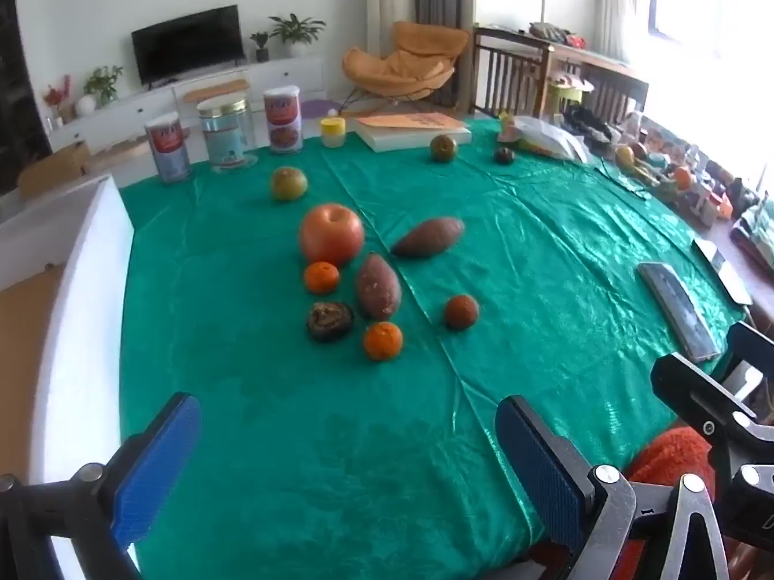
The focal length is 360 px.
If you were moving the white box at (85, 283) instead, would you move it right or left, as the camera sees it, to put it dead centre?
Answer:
right
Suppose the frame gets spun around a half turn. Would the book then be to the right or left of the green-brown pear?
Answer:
left
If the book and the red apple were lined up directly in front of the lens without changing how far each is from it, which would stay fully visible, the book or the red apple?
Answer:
the red apple
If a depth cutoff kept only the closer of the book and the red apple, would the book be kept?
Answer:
no
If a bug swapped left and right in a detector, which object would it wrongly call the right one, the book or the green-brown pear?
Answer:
the green-brown pear
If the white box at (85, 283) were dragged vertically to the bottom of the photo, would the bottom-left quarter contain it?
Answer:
yes
